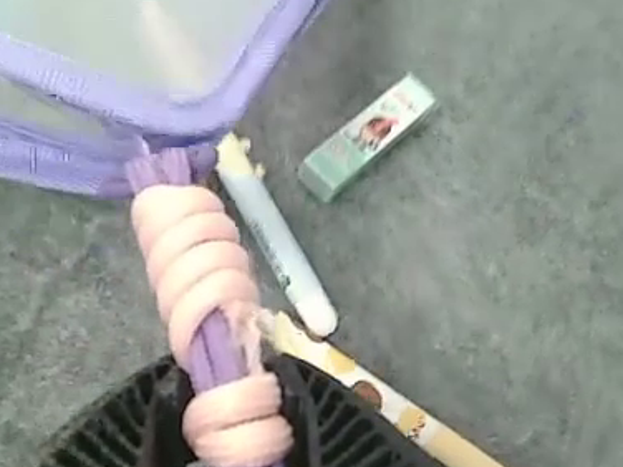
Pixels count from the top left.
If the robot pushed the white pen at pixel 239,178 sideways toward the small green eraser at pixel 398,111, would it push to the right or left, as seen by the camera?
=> right
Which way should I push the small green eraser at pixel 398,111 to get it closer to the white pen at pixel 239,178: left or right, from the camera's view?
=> left
